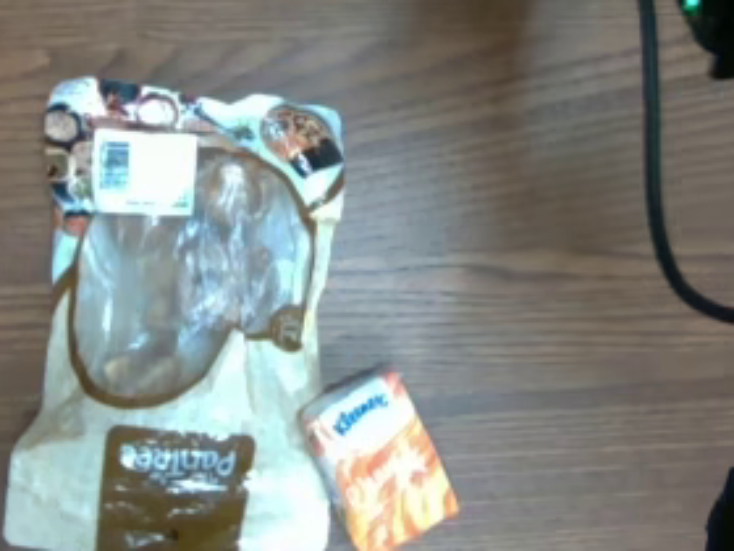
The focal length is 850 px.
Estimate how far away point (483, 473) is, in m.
0.434
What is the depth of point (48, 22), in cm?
44.9
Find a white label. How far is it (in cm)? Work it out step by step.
Position in the image: (142, 158)
Endpoints: (94, 169), (194, 175)
Span in the image = √((194 − 94)² + (175 − 169)²) = 100 px
True span ≈ 4.7 cm
Depth = focal length × true span / span in the image = 850 × 4.7 / 100 = 40.0 cm
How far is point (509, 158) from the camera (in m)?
0.459
